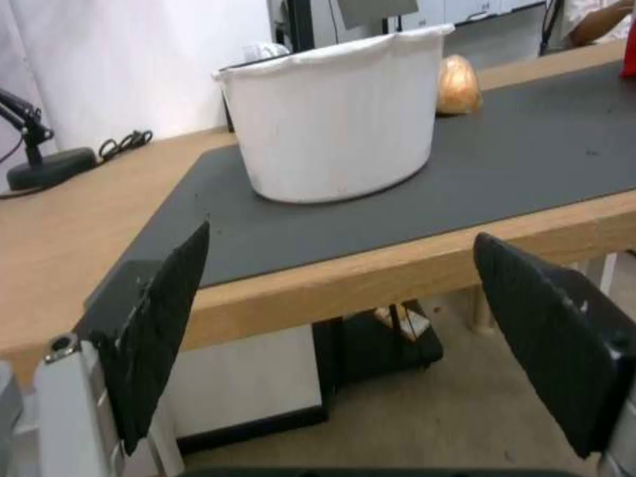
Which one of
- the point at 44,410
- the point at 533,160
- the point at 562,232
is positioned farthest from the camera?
the point at 533,160

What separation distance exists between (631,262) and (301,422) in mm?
1591

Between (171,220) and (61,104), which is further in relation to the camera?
(61,104)

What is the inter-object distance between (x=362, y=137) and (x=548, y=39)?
2340 millimetres

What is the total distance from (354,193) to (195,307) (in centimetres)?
15.1

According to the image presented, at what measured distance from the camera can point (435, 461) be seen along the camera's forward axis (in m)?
0.99

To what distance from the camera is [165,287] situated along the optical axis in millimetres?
101

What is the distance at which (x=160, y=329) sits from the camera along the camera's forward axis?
98mm

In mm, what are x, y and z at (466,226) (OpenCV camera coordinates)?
(105, -6, 246)

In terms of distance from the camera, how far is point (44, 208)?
0.48 metres

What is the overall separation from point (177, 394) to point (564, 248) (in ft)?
3.61

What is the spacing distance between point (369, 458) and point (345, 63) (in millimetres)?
976

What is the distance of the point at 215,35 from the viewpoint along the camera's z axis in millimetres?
783

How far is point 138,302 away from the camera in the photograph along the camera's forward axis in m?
0.09

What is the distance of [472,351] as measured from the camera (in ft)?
4.18

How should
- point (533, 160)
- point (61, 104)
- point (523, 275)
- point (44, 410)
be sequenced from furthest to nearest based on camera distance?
point (61, 104) > point (533, 160) > point (523, 275) > point (44, 410)

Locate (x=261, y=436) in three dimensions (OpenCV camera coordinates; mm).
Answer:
(-186, 492, 1129)

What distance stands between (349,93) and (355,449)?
3.186 ft

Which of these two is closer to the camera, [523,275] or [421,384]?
[523,275]

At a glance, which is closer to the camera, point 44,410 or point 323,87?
point 44,410

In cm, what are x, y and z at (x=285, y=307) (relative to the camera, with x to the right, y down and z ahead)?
(-2.2, 3.5, 23.3)

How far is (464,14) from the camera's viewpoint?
2794 millimetres

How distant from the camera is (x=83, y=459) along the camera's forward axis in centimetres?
6.0
